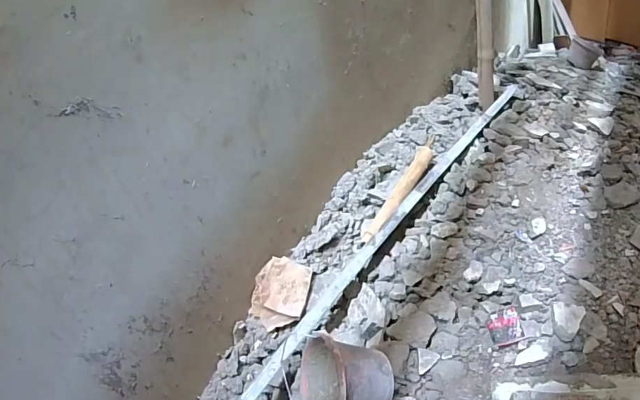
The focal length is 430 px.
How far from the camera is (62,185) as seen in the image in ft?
2.370

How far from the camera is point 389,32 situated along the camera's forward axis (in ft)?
4.762

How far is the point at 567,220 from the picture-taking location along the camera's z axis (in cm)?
127.3

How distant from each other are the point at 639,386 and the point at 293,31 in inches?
48.85

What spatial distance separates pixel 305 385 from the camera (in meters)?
0.994

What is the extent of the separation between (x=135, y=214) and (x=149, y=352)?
1.070ft

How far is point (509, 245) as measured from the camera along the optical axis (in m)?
1.228

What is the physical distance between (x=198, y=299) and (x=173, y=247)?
0.170m

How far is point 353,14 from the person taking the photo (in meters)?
1.300

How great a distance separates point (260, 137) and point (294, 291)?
0.431 m

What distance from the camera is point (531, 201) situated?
1357 mm

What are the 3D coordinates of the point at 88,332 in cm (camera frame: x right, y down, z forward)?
(-50.4, 24.4, 79.1)

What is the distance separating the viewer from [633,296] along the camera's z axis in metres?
1.021

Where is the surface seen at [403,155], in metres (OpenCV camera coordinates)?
(0.288, -0.161, 1.502)

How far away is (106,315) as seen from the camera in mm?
826

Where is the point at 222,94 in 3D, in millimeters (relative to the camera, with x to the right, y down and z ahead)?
(-234, -251, 983)

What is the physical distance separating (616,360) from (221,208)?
3.679 ft
